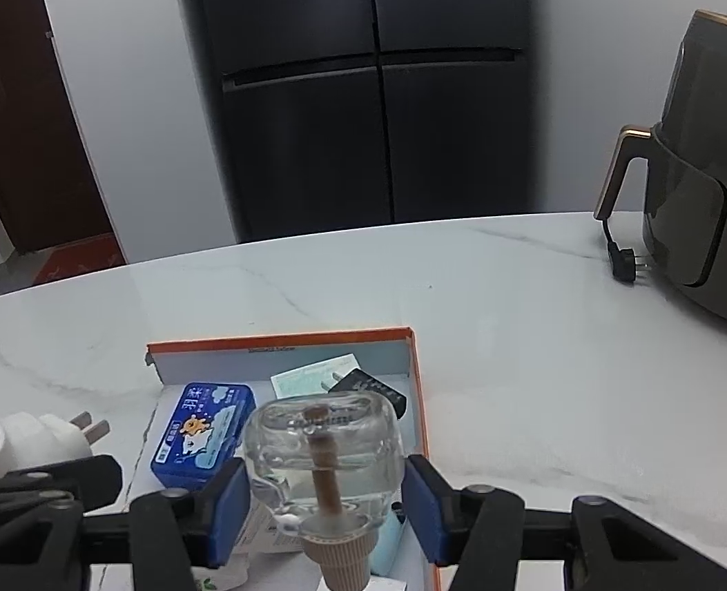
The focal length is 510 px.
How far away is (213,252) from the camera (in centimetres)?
63.6

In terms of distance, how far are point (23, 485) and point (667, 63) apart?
102.1 centimetres

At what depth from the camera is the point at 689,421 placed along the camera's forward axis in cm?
36.0

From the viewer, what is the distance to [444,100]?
4.210 feet

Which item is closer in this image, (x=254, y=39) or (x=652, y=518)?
(x=652, y=518)

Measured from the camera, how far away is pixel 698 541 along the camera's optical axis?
27.6 centimetres

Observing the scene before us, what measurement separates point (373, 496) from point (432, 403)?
0.291 m

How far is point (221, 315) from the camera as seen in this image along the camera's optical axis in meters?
0.528

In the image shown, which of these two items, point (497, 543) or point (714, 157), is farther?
point (714, 157)

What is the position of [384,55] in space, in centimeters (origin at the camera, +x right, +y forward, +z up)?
(6.3, 121.9, 61.4)

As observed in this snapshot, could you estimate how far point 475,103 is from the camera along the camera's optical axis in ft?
4.252

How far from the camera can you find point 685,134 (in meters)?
0.417

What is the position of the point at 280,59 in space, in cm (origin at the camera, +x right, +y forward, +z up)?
(-19.6, 118.8, 59.7)

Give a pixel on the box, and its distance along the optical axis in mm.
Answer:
[279, 344], 416 mm

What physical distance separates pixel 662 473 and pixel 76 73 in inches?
55.36

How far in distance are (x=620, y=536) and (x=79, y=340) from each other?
1.870ft

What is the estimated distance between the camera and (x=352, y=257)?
59.3 cm

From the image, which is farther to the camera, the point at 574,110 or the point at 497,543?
the point at 574,110
